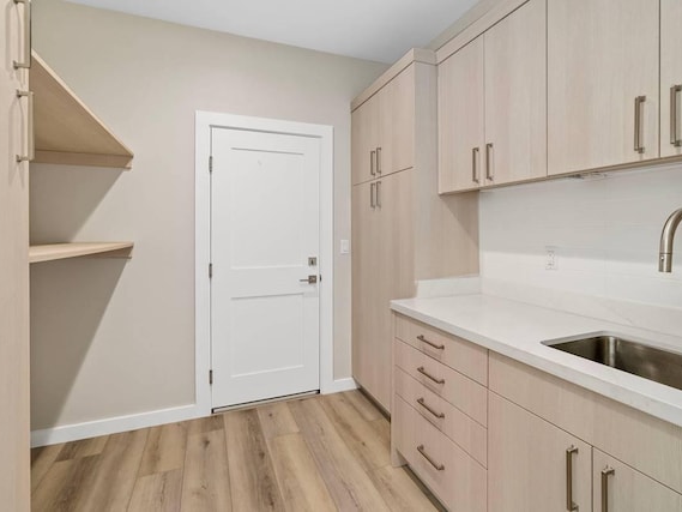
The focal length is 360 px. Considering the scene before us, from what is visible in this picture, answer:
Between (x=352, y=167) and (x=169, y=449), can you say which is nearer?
(x=169, y=449)

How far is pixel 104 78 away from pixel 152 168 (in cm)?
61

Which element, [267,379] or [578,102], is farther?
[267,379]

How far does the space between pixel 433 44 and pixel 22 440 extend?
3.07 metres

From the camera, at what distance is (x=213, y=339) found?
261 cm

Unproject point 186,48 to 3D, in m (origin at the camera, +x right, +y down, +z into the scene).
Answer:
(-1.06, -1.42, 2.52)

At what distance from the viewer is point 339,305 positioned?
2932 mm

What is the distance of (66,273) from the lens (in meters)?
2.31

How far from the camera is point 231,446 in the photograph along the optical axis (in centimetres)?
220

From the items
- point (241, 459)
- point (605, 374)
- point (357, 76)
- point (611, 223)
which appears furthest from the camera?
point (357, 76)

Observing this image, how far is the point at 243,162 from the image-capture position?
2.66 meters

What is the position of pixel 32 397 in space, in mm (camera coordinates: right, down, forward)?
(-1866, 858, 2269)

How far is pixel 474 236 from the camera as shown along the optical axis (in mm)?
2259

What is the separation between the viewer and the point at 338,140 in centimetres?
290

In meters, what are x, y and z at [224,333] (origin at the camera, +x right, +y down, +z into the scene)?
(-0.83, 0.56, 2.64)

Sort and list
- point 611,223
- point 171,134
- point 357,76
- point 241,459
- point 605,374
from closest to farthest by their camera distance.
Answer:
1. point 605,374
2. point 611,223
3. point 241,459
4. point 171,134
5. point 357,76

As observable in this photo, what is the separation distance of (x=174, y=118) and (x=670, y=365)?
2898mm

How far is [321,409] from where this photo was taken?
263 centimetres

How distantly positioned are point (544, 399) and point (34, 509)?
2263 millimetres

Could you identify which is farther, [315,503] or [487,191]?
[487,191]

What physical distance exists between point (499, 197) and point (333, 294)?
143 centimetres

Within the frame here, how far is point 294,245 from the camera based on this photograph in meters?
2.80

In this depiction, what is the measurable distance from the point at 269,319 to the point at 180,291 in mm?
648
